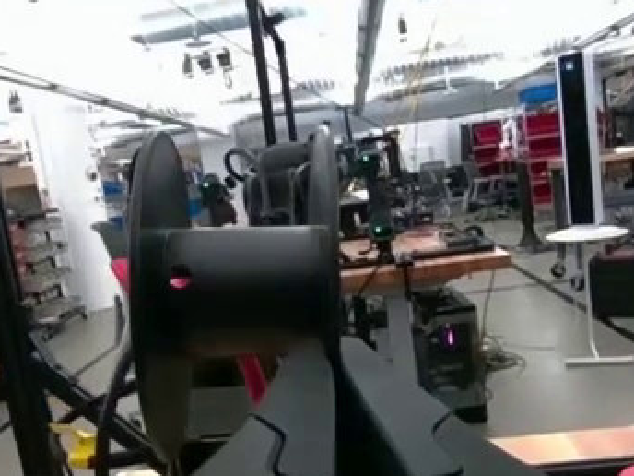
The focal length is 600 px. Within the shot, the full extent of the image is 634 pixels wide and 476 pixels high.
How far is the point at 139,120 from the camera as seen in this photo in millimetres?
5506

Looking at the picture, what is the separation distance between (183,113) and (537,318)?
11.453 feet

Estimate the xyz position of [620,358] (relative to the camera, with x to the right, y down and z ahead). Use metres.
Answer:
(1.571, 0.632, 3.200)

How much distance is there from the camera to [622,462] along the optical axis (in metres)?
0.678

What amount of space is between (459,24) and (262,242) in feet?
19.214

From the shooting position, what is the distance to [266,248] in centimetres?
12.0

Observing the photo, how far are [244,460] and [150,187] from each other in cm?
6.9

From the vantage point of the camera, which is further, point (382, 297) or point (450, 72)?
point (450, 72)

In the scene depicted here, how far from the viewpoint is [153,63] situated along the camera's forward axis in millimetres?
5404

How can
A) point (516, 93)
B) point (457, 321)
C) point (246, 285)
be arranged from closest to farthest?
point (246, 285), point (457, 321), point (516, 93)

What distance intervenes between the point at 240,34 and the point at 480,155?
7.979ft

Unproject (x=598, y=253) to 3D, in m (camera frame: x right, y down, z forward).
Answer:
(1.813, 0.106, 4.013)

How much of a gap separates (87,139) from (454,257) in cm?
417.2

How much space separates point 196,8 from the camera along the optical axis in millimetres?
5260

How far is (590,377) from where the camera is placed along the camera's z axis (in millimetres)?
3026

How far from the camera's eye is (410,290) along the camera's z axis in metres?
2.242

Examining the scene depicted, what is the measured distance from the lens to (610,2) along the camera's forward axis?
5655mm

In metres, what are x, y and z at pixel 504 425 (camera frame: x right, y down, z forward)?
(0.811, 0.817, 2.634)

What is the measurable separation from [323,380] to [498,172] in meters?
5.859

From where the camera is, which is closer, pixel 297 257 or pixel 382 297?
pixel 297 257

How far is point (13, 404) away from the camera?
2.109 ft

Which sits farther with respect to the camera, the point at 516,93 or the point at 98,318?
the point at 516,93

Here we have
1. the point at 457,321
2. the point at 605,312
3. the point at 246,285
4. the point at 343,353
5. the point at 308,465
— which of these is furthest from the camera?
the point at 605,312
